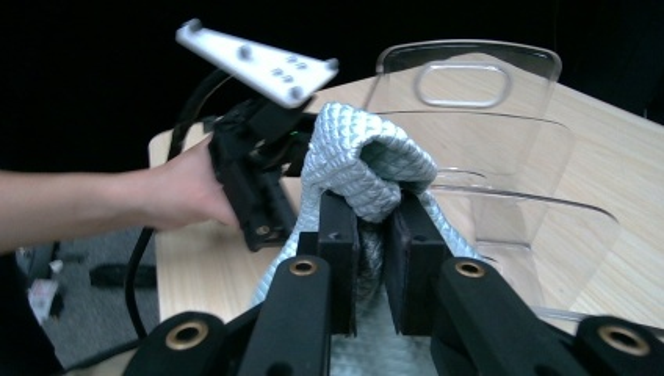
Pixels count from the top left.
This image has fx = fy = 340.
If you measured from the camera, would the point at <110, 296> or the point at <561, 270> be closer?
point at <561, 270>
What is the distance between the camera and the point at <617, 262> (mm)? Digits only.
284
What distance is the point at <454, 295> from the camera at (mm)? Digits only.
61
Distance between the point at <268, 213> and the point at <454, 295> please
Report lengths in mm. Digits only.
162
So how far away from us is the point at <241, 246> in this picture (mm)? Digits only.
325
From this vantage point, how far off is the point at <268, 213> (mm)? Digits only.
211
